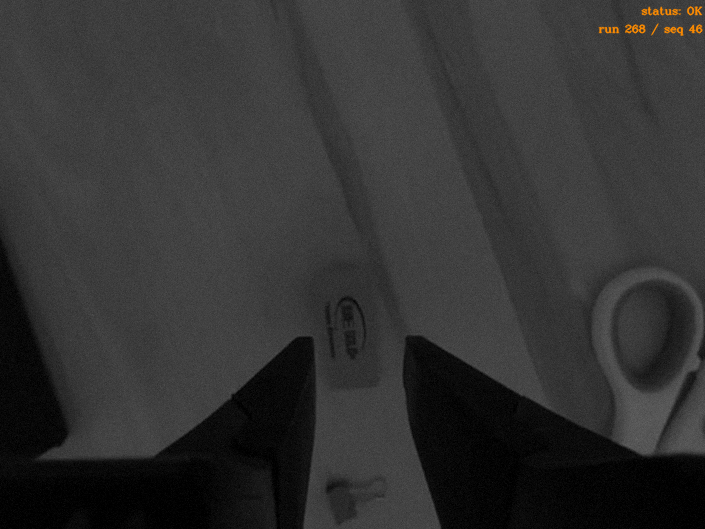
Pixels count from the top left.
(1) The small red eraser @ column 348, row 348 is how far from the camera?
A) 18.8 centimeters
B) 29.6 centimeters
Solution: A) 18.8 centimeters
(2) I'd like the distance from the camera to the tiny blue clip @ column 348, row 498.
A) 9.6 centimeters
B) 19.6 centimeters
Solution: B) 19.6 centimeters
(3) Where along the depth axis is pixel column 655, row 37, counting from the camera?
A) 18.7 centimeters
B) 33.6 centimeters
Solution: A) 18.7 centimeters
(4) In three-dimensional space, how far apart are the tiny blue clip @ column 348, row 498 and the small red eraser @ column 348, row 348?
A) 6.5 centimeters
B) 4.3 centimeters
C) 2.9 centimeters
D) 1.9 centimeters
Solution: A) 6.5 centimeters
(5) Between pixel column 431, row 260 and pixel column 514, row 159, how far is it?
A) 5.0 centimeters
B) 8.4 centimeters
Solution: A) 5.0 centimeters
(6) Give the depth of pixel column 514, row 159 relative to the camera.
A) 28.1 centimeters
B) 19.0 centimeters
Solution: B) 19.0 centimeters
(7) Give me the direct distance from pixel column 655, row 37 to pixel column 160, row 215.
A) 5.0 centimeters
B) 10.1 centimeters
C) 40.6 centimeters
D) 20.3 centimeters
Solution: D) 20.3 centimeters
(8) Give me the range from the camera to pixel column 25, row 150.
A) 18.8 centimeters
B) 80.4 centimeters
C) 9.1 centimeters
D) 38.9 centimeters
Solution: A) 18.8 centimeters
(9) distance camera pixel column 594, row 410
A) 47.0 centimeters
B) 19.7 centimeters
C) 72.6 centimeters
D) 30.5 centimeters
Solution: B) 19.7 centimeters
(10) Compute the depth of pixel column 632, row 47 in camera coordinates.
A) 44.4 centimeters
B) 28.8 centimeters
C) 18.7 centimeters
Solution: C) 18.7 centimeters
